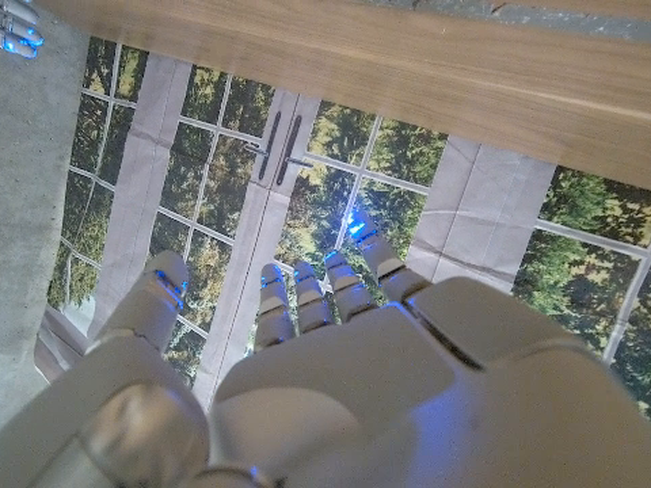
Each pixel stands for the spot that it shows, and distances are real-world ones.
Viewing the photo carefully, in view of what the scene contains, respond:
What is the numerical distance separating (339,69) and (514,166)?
279 mm

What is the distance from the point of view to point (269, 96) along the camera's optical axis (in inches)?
23.14

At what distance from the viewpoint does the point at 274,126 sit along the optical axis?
58.2 centimetres

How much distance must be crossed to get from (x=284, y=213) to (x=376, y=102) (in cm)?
23.5

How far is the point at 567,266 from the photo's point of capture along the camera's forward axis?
1.414 ft

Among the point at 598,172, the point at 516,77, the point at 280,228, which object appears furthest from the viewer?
the point at 280,228

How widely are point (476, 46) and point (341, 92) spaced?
24.8 cm

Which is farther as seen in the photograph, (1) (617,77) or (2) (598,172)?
(2) (598,172)

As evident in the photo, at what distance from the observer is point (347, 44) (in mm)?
344

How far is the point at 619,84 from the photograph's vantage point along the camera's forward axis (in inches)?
10.16

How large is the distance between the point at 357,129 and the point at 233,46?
0.754ft

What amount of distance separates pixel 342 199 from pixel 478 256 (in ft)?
0.743

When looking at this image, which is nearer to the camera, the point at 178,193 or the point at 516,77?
the point at 516,77

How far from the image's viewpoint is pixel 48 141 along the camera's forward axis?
0.752 meters

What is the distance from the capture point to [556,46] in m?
0.243

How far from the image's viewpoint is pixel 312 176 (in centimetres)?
55.5

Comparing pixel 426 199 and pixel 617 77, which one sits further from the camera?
pixel 426 199

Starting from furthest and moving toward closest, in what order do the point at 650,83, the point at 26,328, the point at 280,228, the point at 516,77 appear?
the point at 26,328 > the point at 280,228 > the point at 516,77 > the point at 650,83

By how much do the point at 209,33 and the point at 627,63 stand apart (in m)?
0.480

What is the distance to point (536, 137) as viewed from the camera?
1.282 feet

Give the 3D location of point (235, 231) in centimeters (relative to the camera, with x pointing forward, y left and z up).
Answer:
(60.7, 18.5, 2.4)

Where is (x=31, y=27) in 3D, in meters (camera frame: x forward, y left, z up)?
(0.310, 0.315, 0.213)

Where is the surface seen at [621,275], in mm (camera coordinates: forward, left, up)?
(414, -377, -38)
